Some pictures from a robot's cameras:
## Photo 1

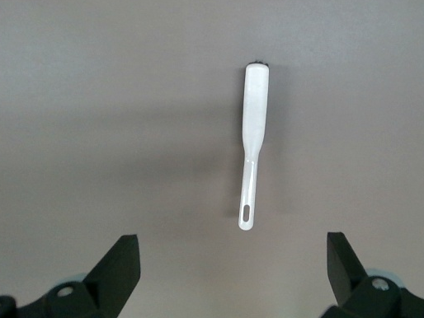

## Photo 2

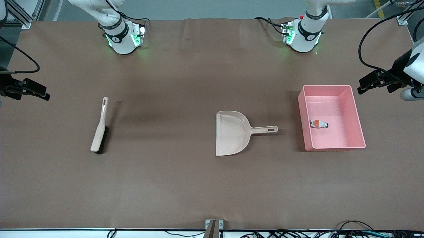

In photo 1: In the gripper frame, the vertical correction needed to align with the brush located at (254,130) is 0.3 cm up.
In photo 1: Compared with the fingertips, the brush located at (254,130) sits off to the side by 1.4 cm right.
